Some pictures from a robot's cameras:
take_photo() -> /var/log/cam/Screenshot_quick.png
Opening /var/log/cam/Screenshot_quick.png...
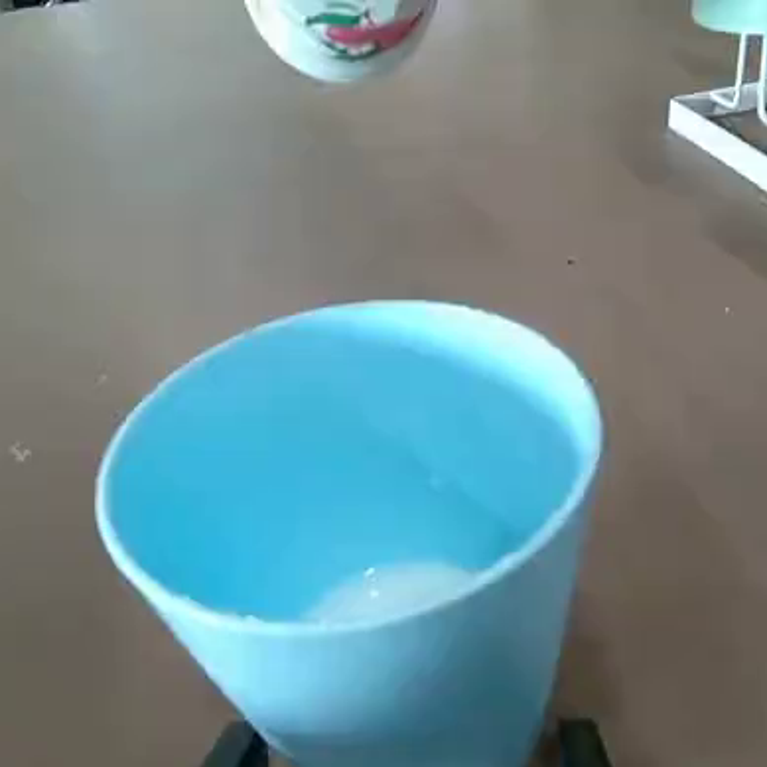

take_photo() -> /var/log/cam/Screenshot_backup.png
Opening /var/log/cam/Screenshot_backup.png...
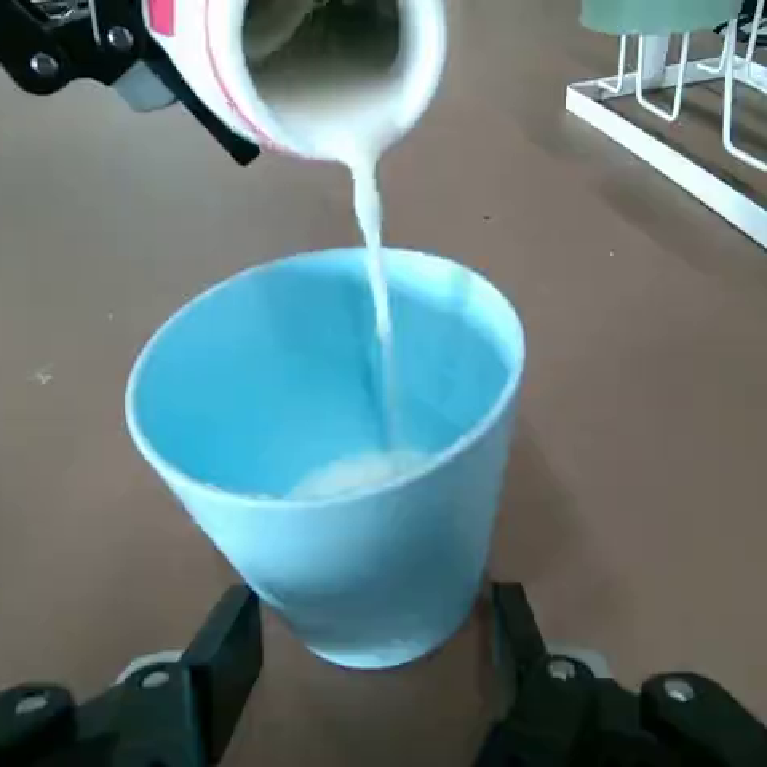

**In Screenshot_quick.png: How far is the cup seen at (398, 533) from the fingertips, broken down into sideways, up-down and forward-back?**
0.2 inches left, 1.6 inches up and 0.7 inches forward to reach the cup seen at (398, 533).

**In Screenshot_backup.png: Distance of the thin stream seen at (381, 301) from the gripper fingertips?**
3.0 inches, roughly.

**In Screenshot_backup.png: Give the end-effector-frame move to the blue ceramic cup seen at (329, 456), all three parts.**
Should be 0.6 inches left, 1.3 inches up and 0.9 inches forward.

